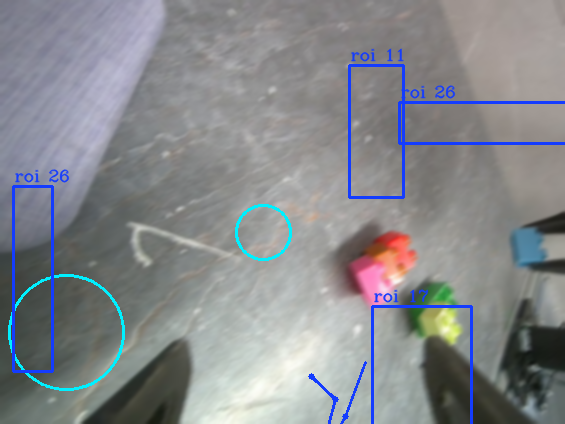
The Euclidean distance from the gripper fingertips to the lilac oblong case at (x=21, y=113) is 5.5 inches.
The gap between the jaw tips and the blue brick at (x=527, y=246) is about 11.0 inches.
